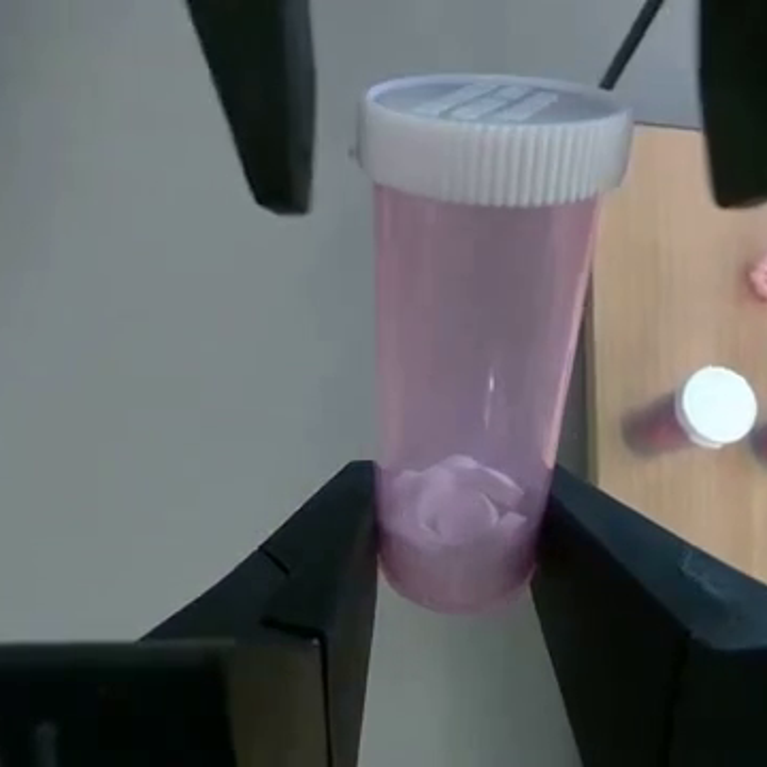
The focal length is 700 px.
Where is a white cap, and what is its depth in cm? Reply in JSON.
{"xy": [474, 139], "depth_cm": 6.0}
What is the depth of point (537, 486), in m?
0.086
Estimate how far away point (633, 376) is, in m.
0.302
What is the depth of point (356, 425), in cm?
33.4
